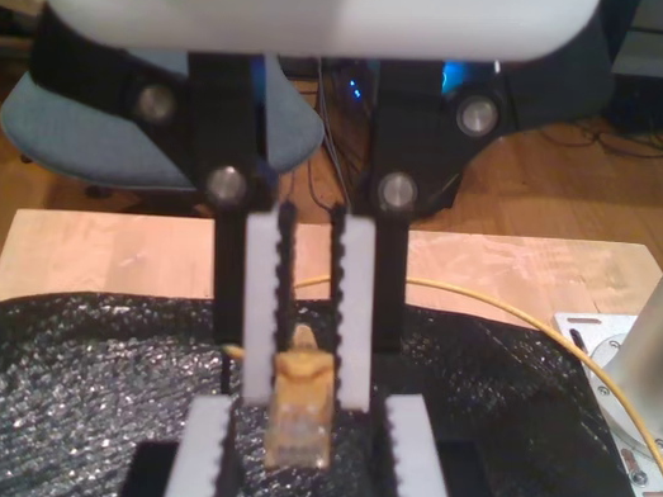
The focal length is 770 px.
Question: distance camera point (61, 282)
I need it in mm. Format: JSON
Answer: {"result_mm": 619}

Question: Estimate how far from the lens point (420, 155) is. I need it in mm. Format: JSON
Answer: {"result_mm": 140}

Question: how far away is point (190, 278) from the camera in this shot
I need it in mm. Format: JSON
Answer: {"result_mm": 643}

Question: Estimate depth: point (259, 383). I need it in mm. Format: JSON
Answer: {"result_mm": 150}

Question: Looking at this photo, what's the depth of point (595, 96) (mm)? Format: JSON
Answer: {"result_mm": 135}

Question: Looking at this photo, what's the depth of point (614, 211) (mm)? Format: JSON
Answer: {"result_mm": 2055}

